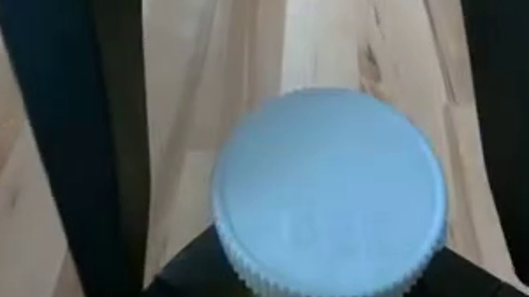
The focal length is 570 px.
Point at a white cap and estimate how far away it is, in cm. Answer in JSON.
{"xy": [329, 202], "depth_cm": 6.7}
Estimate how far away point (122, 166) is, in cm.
7.0
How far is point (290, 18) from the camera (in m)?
0.361
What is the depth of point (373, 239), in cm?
6.5
